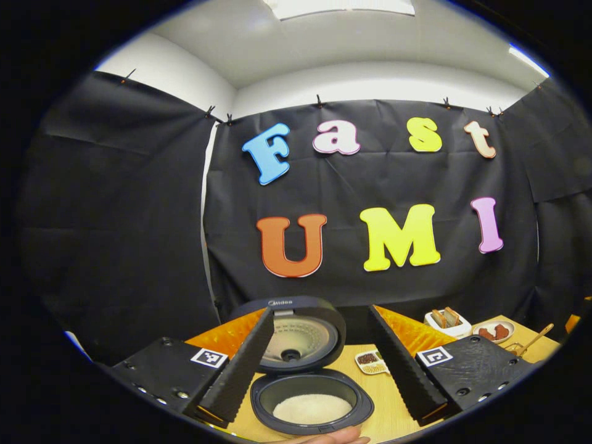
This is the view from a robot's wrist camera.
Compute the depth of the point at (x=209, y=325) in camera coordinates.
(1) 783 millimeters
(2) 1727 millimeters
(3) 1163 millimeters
(1)
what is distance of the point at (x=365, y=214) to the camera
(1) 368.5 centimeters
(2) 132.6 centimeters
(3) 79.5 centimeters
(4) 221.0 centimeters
(3)
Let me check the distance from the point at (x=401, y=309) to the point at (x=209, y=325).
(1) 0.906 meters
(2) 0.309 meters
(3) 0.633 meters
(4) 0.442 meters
(1)
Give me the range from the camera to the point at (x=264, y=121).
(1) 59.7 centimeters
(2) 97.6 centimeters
(2)
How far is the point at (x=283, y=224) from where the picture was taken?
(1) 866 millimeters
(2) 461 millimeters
(1)
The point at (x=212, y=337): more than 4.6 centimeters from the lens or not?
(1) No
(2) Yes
(2)
